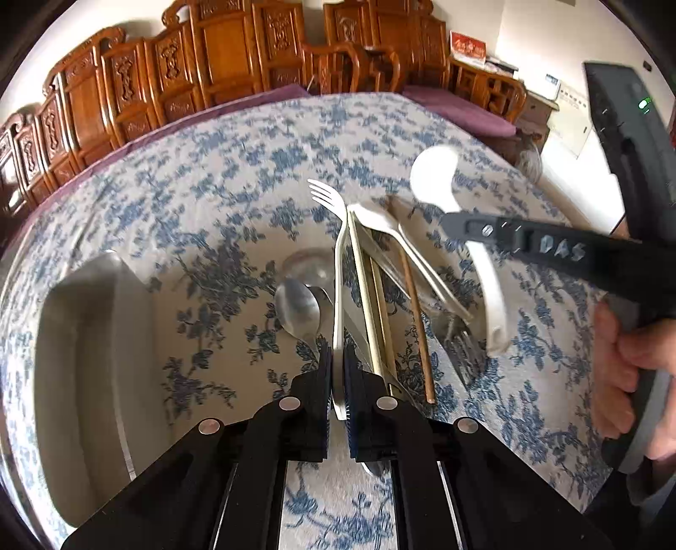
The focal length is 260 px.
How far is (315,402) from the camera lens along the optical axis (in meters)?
0.079

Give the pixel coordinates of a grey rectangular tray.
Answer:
(85, 339)

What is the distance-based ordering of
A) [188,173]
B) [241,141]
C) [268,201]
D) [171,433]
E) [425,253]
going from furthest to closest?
[241,141], [188,173], [268,201], [425,253], [171,433]

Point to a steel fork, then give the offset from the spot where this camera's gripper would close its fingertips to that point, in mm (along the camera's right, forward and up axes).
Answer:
(463, 345), offset (91, 40, -7)

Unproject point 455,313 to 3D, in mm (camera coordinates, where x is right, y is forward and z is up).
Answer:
(89, 183, -19)

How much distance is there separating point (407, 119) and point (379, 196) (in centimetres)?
28.1

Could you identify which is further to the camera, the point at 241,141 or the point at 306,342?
the point at 241,141

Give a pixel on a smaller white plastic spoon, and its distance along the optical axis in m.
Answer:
[380,222], 0.210 m

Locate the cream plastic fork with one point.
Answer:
(336, 271)

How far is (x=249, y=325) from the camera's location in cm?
17.7

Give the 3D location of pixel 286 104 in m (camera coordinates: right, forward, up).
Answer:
(-0.109, 0.444, 0.389)

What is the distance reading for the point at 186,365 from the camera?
0.158 meters

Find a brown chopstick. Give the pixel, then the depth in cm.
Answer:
(416,322), 16.8 cm

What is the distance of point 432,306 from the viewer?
18.7 cm

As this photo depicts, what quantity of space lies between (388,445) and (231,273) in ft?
0.592

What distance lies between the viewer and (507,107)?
2.621 ft

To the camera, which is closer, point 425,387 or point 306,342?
point 425,387

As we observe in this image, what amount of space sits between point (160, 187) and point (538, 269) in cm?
47.9

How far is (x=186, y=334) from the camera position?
171 millimetres

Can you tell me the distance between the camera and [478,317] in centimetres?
18.3

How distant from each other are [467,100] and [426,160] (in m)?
1.220

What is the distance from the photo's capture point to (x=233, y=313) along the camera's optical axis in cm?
18.2
